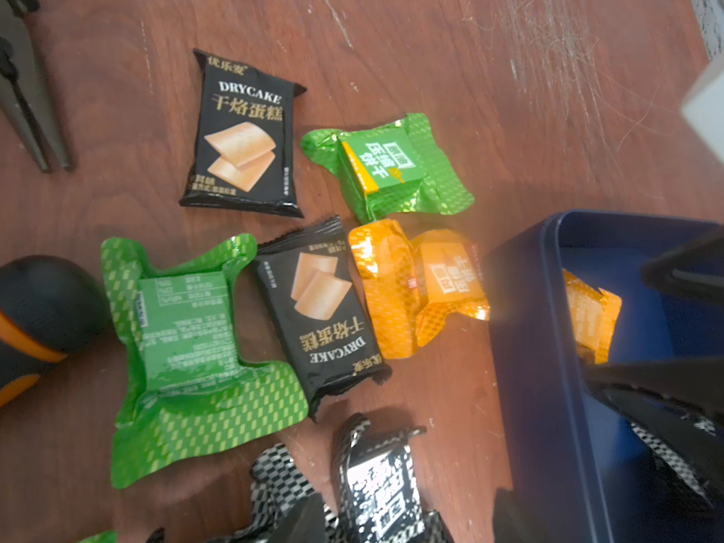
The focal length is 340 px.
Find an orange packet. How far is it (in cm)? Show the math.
Pixel: (421, 276)
Edge pixels: (365, 296), (477, 264)
Span in the image = √((477 − 365)² + (296 − 264)²) = 116 px
Actual span ≈ 6.7 cm
Depth = focal length × actual span ÷ span in the image = 340 × 6.7 ÷ 116 = 19.6 cm
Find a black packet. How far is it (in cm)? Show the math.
Pixel: (240, 176)
Edge pixels: (241, 210), (254, 68)
Span in the image = √((254 − 241)² + (210 − 68)²) = 143 px
Actual span ≈ 7.0 cm
Depth = focal length × actual span ÷ span in the image = 340 × 7.0 ÷ 143 = 16.6 cm
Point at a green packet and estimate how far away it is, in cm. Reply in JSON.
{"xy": [206, 402], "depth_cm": 13.5}
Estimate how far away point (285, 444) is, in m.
0.160
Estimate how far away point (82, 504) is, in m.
0.128
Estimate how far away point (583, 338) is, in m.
0.233
